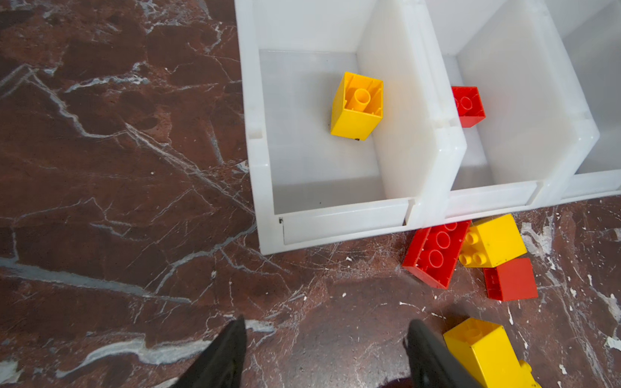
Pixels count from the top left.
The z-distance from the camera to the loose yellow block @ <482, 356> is 17.2 centimetres.
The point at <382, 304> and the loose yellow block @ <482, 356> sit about 7.4 centimetres from each other.
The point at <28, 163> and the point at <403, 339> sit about 29.4 centimetres from each other.
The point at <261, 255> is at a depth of 19.4 centimetres.
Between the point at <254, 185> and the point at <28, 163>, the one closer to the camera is the point at <254, 185>.
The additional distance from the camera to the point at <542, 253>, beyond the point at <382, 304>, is 3.6 centimetres.
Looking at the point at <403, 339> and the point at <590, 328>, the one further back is the point at <590, 328>.
